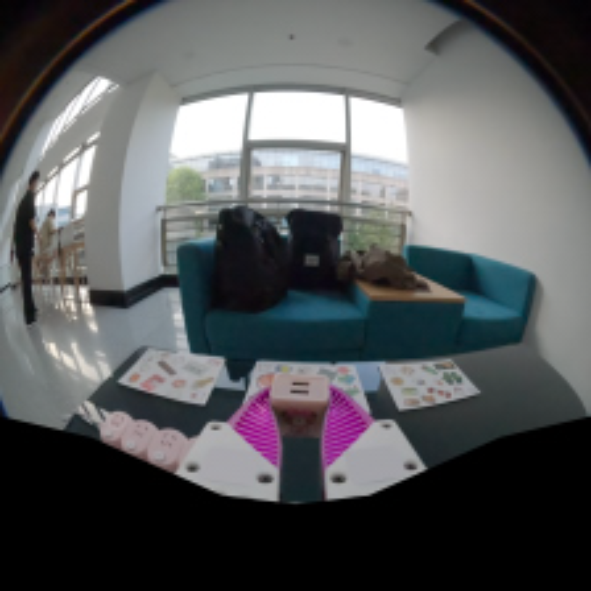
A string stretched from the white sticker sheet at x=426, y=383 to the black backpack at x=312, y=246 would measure 91.0 cm.
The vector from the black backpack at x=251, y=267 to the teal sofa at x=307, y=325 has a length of 28.2 cm.
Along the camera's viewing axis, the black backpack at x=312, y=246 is 117.4 cm out.
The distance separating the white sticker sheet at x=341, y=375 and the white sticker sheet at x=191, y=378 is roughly 30.1 cm.
